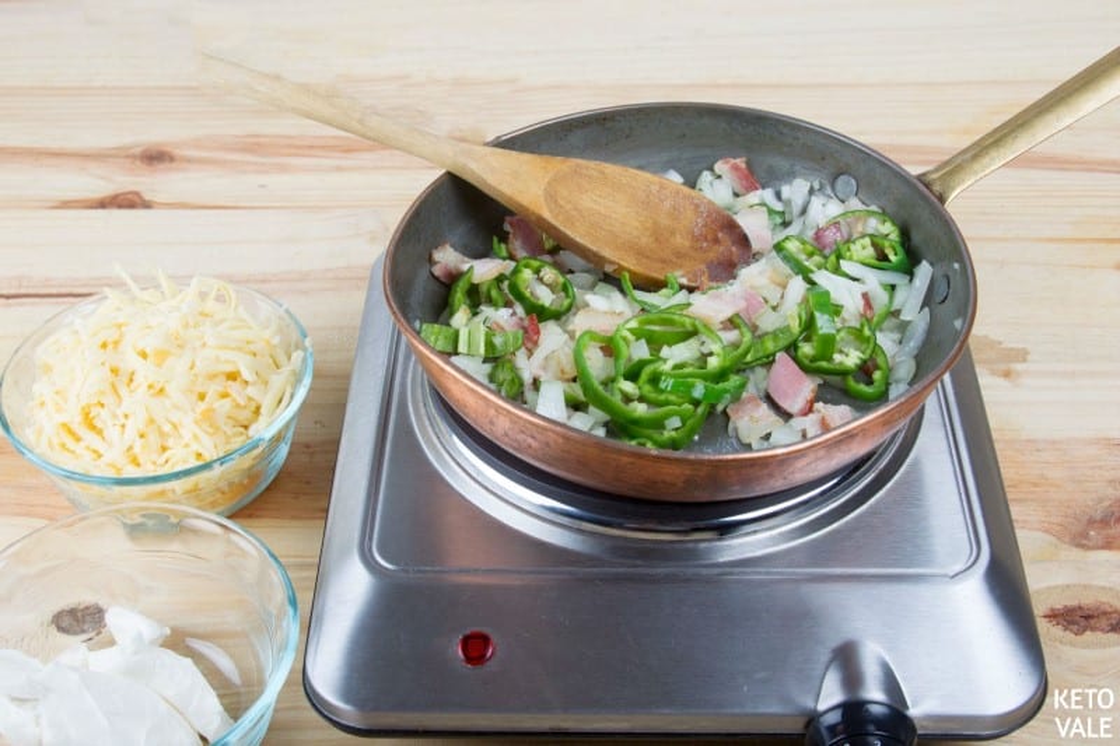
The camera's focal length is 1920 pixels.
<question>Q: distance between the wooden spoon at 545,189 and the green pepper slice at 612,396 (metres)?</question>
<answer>0.088 m</answer>
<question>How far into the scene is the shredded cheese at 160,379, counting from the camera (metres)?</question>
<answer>0.666 m</answer>
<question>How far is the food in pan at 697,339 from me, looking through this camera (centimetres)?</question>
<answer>66.4 cm</answer>
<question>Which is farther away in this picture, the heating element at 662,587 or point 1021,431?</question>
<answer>point 1021,431</answer>
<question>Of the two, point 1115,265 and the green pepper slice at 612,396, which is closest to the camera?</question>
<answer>the green pepper slice at 612,396</answer>
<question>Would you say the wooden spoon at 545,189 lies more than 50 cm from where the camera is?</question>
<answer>yes</answer>
